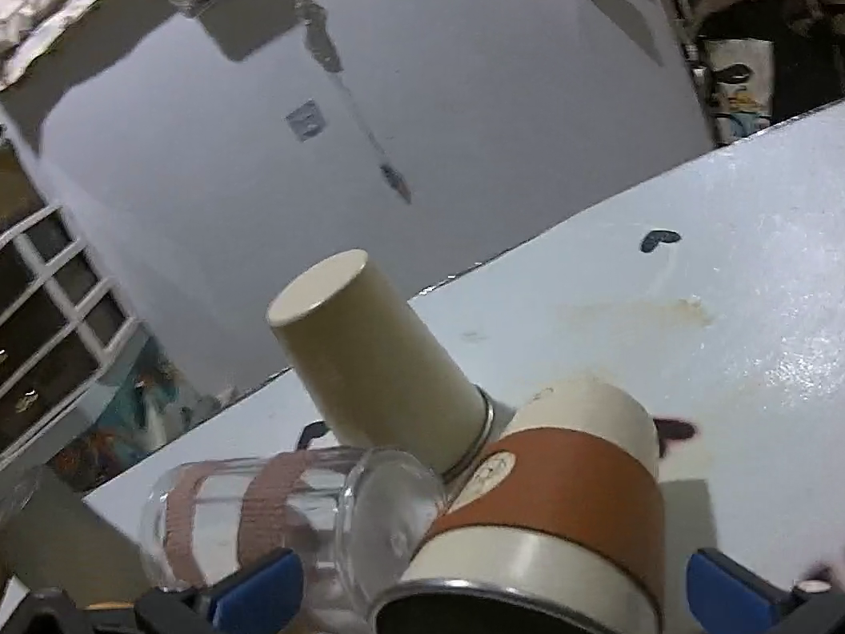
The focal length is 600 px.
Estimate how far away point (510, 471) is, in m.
0.16
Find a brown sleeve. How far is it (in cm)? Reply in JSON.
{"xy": [549, 529], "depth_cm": 13.6}
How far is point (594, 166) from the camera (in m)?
1.00
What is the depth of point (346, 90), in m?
0.85
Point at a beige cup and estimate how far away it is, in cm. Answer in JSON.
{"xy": [373, 363], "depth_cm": 25.2}
